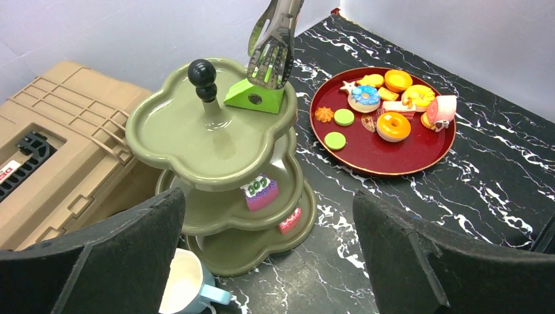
When laying out callouts, which side of the light-blue mug, right or left, is nearer the gripper?
right
After a pan to centre the light-blue mug that goes twice as far as needed, on which side of centre does the light-blue mug end up, left or right?
right
If the camera panned right, would the tan toolbox at pixel x=74, y=176's distance from the centre of the view grow?
yes
